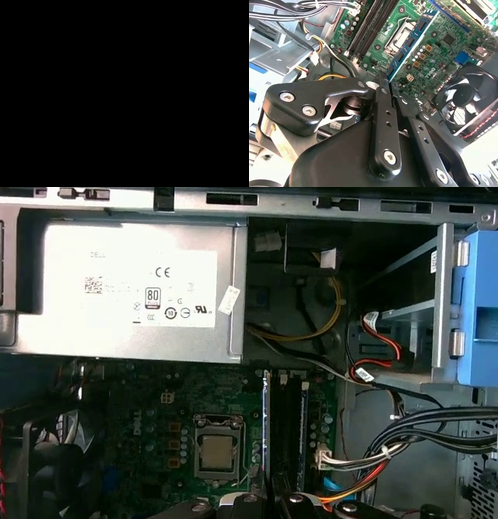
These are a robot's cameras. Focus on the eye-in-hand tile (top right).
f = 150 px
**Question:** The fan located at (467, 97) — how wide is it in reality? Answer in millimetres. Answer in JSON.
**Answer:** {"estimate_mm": 92}

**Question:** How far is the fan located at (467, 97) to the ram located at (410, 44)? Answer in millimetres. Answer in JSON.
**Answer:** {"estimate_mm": 136}

